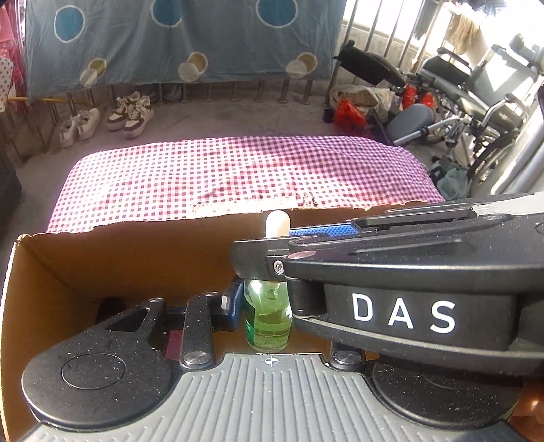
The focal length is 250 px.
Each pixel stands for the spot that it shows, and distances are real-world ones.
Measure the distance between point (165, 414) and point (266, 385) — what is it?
2.5cm

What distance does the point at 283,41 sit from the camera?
107.1 cm

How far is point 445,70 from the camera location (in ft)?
3.10

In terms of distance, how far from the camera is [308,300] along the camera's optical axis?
0.07m

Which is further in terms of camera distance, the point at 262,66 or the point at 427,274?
the point at 262,66

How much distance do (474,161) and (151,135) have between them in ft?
4.98

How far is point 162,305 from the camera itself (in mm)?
90

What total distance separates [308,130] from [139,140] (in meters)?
0.85

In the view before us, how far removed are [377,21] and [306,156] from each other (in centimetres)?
137.1

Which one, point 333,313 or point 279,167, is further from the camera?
point 279,167

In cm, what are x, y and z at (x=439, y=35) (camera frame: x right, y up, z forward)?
(110.6, 125.0, 106.1)

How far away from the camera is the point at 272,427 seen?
40mm

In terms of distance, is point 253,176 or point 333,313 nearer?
point 333,313

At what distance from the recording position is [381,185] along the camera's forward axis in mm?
348

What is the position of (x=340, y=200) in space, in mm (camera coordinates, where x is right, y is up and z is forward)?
(87, 30, 322)

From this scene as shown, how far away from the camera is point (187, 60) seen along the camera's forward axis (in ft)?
3.46

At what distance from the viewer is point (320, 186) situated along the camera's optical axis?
0.34 m

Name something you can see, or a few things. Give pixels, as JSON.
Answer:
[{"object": "open brown cardboard box", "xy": [102, 261]}]
